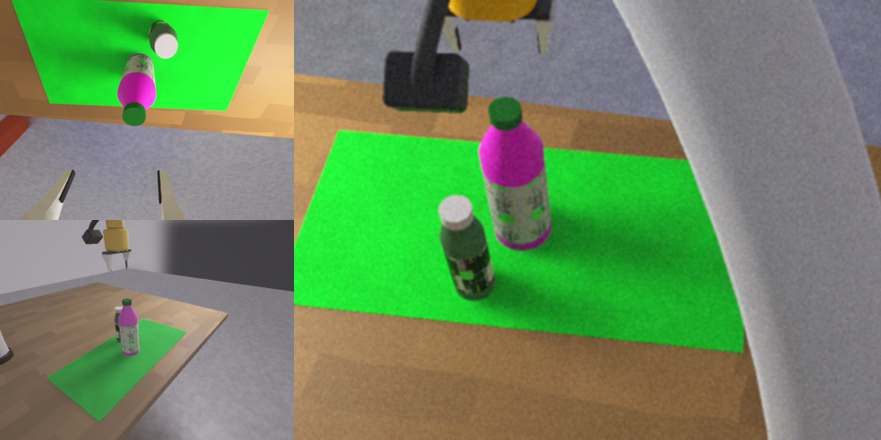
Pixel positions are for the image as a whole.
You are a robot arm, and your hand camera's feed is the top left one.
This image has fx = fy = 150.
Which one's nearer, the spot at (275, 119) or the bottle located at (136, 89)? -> Going with the bottle located at (136, 89).
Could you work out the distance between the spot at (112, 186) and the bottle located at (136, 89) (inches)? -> It's about 87 in.
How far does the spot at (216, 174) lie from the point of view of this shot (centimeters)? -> Close to 192 cm.
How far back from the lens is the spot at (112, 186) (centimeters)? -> About 208 cm.
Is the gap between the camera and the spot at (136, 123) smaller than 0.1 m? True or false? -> False.
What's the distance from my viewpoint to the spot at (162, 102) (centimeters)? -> Estimated at 41 cm.
